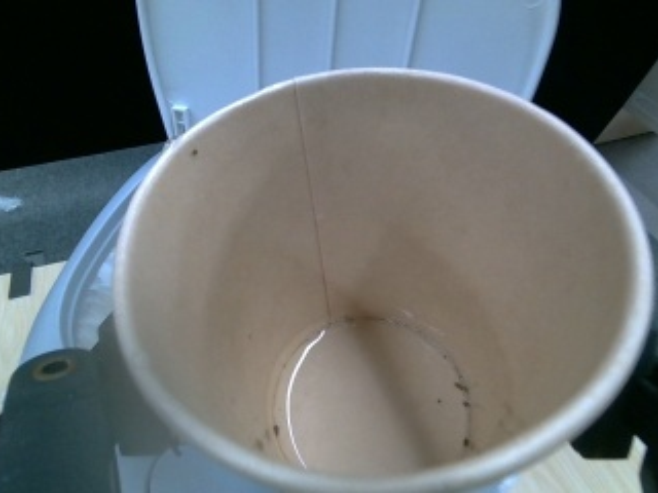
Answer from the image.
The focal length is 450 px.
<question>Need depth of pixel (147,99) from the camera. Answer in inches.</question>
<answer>49.7 inches.</answer>
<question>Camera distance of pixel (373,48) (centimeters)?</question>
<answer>18.7 centimeters.</answer>
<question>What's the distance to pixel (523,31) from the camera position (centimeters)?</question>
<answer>17.4 centimeters.</answer>
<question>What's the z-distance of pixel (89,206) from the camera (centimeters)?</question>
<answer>141.1 centimeters.</answer>
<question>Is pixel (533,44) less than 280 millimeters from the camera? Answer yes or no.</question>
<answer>Yes.</answer>
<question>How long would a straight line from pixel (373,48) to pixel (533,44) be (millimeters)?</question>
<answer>62 millimeters.</answer>
